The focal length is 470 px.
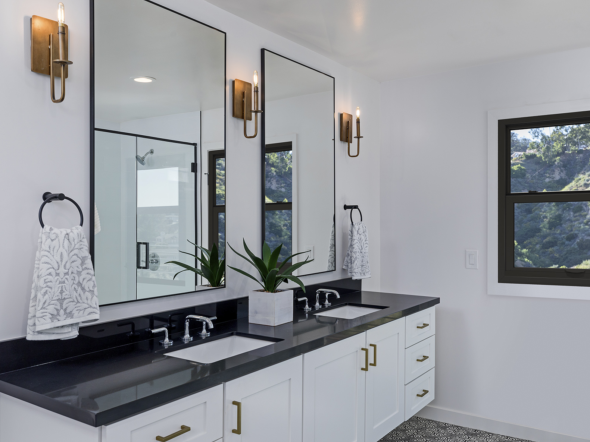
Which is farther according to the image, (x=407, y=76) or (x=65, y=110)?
(x=407, y=76)

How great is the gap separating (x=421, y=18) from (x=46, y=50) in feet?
5.57

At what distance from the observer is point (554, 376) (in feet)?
9.24

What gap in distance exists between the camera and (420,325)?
2744 millimetres

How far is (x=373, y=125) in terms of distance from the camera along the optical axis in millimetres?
3392

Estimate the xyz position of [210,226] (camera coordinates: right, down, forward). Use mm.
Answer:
(-380, 26, 2127)

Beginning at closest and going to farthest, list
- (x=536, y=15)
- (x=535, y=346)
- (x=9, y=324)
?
1. (x=9, y=324)
2. (x=536, y=15)
3. (x=535, y=346)

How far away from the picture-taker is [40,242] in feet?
4.81

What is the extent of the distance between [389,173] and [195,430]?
2457 millimetres

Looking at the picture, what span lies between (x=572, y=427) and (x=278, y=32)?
282 centimetres

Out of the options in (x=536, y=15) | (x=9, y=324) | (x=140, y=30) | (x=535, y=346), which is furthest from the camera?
(x=535, y=346)

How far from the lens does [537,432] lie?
2.85 metres

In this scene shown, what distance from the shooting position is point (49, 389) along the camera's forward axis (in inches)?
50.9

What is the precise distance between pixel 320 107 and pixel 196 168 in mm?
1057

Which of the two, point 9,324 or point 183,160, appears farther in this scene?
point 183,160

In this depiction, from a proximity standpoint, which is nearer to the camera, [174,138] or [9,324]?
[9,324]

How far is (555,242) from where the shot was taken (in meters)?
2.90

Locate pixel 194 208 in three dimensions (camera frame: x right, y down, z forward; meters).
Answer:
(-0.44, -0.05, 2.07)

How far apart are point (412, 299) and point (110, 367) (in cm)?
190

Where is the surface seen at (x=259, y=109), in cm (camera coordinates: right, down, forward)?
(-18, -56, 236)

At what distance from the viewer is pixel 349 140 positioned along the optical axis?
3.07 metres

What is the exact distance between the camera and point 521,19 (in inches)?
92.1

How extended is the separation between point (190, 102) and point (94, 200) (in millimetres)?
628
